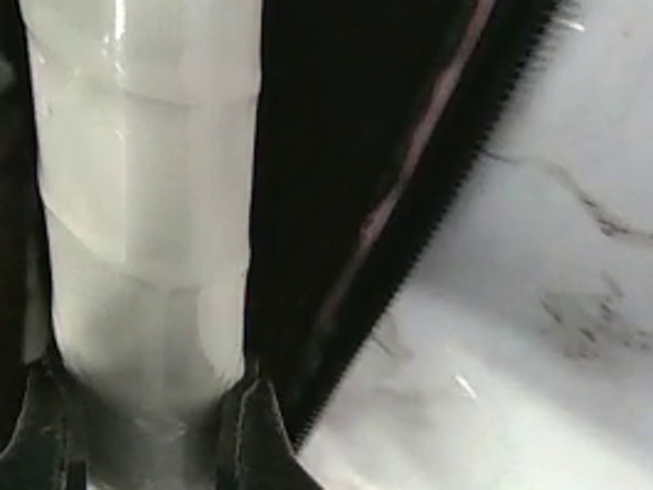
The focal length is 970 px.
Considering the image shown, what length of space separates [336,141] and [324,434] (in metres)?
0.07

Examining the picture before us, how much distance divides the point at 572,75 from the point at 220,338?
0.06m

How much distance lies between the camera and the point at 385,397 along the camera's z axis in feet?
0.59

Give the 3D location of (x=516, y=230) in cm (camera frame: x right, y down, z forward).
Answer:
(2.7, -0.2, 14.2)

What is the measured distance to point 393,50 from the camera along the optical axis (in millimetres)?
134

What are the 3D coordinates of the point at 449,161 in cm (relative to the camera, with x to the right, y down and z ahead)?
(1.7, -1.2, 14.1)

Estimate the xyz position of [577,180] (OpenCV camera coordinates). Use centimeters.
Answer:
(3.3, -0.8, 13.2)

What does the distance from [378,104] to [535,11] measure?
27mm

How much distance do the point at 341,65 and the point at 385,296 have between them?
42mm

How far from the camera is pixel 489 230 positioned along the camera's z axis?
14.5 cm

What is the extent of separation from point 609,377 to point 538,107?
1.67 inches

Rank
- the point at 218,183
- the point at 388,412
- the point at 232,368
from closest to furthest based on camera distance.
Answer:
1. the point at 218,183
2. the point at 232,368
3. the point at 388,412

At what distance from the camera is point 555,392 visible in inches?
6.03

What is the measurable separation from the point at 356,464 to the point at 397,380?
0.095 ft

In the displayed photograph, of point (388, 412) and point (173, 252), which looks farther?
point (388, 412)

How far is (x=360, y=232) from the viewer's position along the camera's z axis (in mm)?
155

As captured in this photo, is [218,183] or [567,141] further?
[567,141]

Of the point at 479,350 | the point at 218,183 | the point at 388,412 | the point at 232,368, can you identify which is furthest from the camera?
the point at 388,412

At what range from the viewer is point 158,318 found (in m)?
0.11

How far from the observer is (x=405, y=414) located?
0.582 feet

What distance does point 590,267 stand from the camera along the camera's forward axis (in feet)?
0.45

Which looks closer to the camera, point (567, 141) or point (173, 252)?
point (173, 252)

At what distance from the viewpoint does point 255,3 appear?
0.10m
